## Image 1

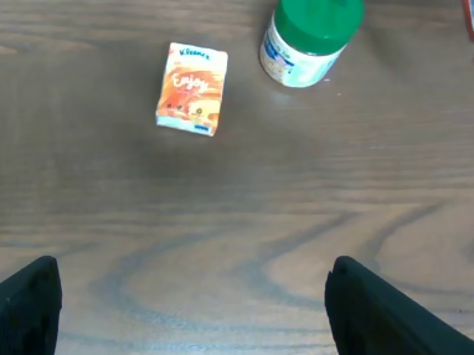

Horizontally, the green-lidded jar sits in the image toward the right.
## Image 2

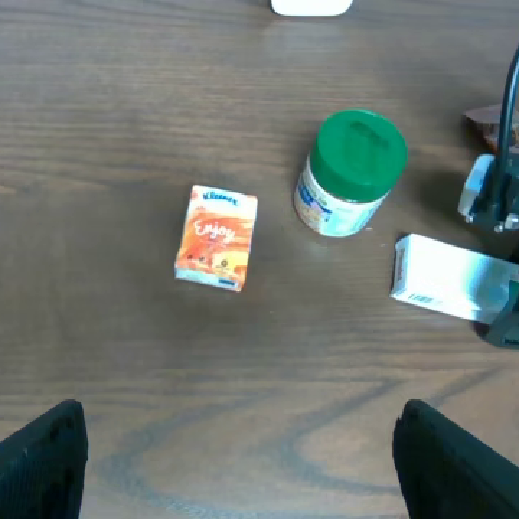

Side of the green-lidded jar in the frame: right.
